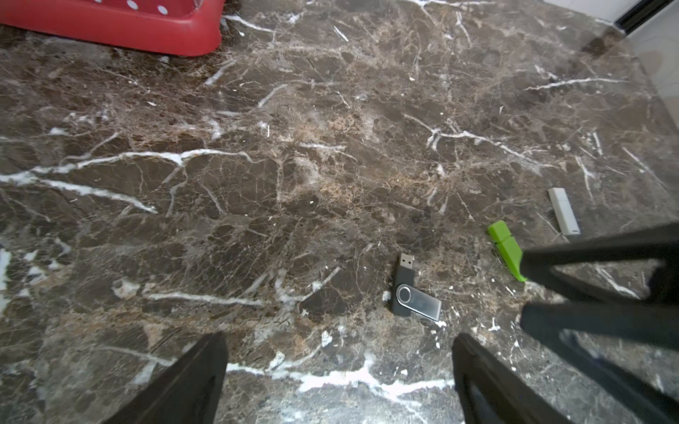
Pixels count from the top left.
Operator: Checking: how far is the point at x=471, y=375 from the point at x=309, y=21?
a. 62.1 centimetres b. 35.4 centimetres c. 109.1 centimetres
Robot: b.
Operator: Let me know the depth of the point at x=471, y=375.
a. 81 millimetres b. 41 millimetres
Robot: a.
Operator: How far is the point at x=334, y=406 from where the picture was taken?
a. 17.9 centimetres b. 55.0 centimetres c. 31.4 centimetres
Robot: a.
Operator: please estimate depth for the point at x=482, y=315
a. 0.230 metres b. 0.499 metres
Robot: a.
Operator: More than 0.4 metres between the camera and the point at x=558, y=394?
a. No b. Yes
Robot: a.
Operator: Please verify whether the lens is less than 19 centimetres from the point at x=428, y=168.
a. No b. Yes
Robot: a.
